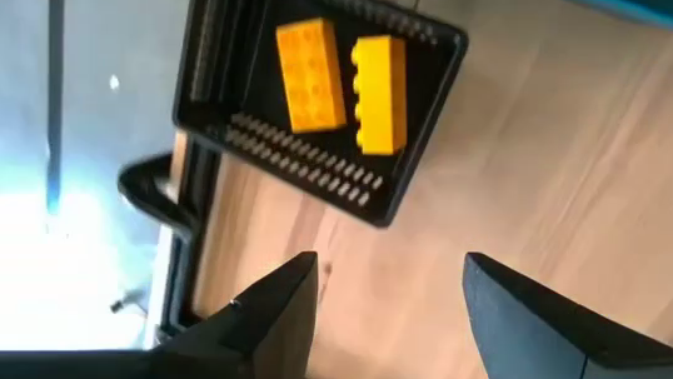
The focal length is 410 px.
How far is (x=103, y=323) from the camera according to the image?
1933mm

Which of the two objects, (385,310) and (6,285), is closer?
(385,310)

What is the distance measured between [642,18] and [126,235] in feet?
6.044

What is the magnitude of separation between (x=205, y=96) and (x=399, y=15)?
5.52 inches

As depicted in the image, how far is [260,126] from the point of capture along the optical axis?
0.288 metres

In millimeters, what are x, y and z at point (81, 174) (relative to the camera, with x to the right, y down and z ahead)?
(-1033, -59, 1703)

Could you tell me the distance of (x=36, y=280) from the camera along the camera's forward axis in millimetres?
2049

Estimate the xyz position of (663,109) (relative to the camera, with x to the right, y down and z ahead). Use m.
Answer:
(0.176, -0.043, 0.207)

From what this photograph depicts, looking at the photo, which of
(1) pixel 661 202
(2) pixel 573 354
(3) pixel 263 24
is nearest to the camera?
(2) pixel 573 354

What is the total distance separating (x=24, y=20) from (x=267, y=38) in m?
1.788

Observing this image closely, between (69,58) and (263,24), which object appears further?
(69,58)

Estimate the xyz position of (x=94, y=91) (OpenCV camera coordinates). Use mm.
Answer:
(-887, -357, 1545)

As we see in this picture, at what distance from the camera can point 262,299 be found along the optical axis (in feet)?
0.253

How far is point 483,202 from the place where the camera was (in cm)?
25.7

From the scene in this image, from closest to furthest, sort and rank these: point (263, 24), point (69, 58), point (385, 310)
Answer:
point (263, 24), point (385, 310), point (69, 58)

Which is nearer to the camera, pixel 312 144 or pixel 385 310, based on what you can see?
pixel 312 144

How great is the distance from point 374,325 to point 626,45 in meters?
0.246

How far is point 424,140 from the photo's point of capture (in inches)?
8.18

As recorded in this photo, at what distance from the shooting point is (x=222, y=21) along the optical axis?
0.844ft

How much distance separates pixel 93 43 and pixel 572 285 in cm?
169.2

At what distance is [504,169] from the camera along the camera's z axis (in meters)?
0.246

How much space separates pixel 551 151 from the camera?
0.234m

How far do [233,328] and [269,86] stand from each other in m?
0.244
